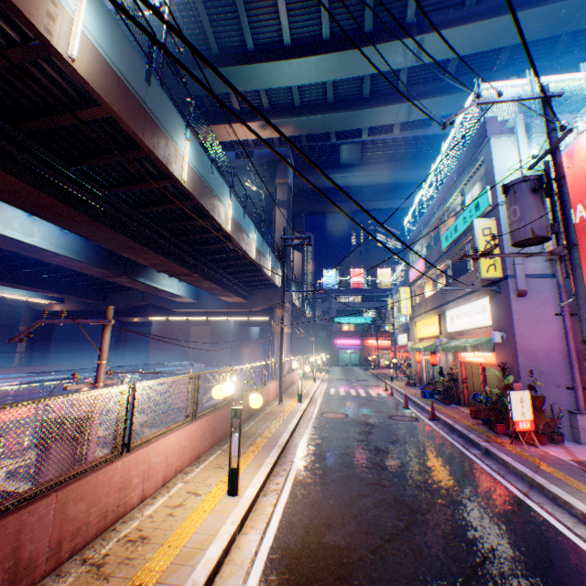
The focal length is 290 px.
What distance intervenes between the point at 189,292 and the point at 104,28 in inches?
936

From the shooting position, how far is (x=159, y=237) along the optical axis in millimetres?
15891

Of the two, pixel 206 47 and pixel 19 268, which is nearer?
pixel 206 47

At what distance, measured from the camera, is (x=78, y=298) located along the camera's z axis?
3117cm

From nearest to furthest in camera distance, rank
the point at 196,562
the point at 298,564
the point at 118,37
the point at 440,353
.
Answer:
1. the point at 196,562
2. the point at 298,564
3. the point at 118,37
4. the point at 440,353

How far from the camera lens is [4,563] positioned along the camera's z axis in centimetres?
323

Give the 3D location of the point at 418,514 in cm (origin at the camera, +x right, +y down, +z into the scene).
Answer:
(245, 430, 570)

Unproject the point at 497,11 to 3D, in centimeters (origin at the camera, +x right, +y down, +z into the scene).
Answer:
(1265, -1740, 1811)

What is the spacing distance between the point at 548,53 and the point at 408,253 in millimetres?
17159

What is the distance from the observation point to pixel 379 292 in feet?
202

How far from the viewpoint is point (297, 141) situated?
103 feet

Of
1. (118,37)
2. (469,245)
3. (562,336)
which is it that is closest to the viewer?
(118,37)

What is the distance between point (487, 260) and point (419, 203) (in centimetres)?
3542

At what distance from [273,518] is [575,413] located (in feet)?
34.6

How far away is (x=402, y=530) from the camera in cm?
517

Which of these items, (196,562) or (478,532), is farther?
(478,532)

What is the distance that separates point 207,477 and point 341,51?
25.4 m

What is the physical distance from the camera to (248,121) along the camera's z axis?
87.8 ft

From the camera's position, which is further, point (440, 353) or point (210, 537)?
point (440, 353)

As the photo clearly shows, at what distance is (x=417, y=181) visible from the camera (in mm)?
37625

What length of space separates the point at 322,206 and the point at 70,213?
37206 mm

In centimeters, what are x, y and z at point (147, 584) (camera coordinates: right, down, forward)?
(-181, 363, 365)

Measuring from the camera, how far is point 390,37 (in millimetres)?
19625
